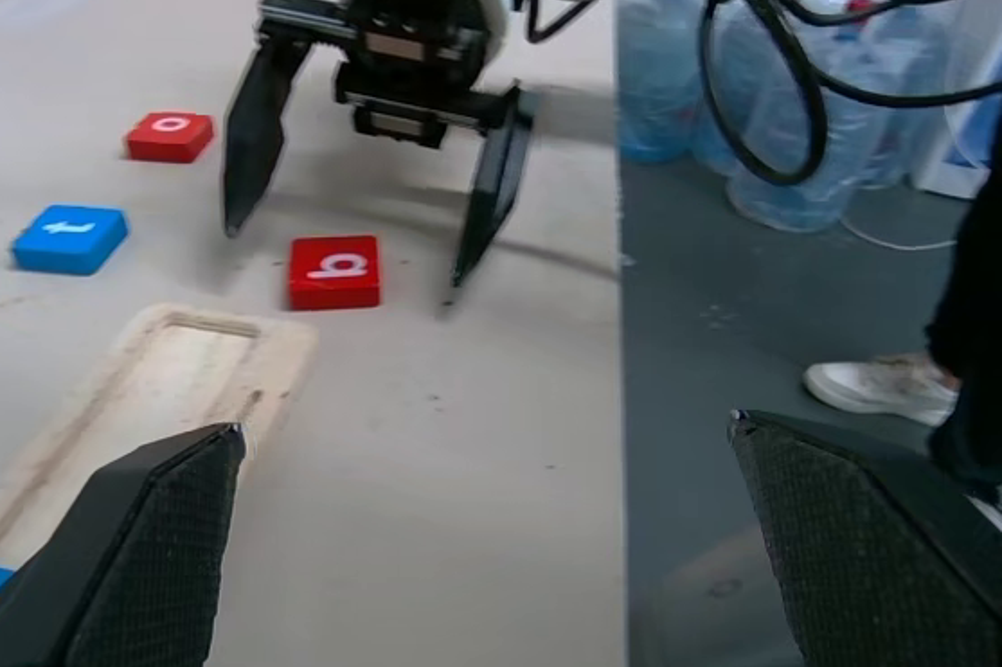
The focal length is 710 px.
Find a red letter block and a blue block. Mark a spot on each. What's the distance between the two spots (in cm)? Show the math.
Red letter block: at (337, 275), depth ≈ 23.2 cm
Blue block: at (69, 240), depth ≈ 24.4 cm
Difference in the image plane ≈ 9.6 cm
Depth difference = 24.4 − 23.2 = 1.2 cm
Total distance = √(difference in the image plane² + depth difference²) = √(9.6² + 1.2²) = 9.7 cm
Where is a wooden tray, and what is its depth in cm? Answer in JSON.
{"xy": [184, 367], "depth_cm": 20.8}
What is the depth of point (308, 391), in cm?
20.5
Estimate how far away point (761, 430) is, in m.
0.095
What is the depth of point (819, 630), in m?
0.076
